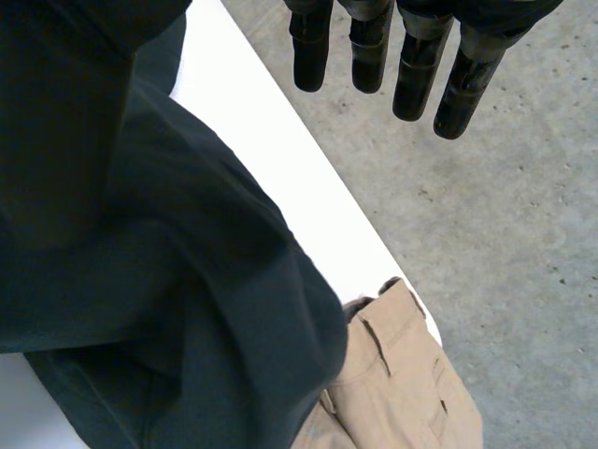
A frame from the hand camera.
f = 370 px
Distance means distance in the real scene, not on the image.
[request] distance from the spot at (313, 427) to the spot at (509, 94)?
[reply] Somewhere around 0.526 m.
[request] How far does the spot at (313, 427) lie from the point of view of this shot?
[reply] Approximately 0.255 m.
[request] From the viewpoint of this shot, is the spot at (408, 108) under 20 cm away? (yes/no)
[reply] Yes.
